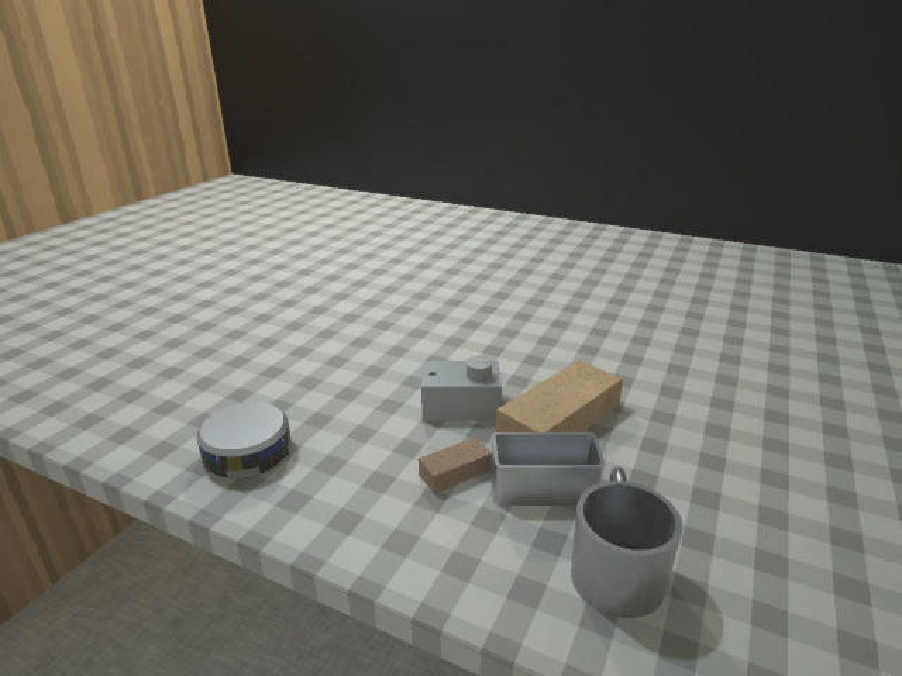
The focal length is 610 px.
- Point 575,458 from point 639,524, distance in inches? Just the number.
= 4.1
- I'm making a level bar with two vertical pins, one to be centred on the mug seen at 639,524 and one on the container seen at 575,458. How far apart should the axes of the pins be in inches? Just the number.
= 4.4
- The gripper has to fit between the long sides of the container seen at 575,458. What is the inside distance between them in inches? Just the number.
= 1.7
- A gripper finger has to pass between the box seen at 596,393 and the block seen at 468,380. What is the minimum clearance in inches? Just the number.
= 0.6
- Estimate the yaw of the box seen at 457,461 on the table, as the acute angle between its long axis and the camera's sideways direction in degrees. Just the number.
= 31
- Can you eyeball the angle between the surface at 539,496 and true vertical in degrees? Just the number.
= 0
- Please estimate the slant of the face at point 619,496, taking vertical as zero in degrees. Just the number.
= 0
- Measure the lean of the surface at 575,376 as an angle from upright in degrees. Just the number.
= 90
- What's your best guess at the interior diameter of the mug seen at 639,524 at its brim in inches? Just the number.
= 2.6
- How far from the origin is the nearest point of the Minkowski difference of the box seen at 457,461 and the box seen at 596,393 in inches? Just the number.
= 1.3
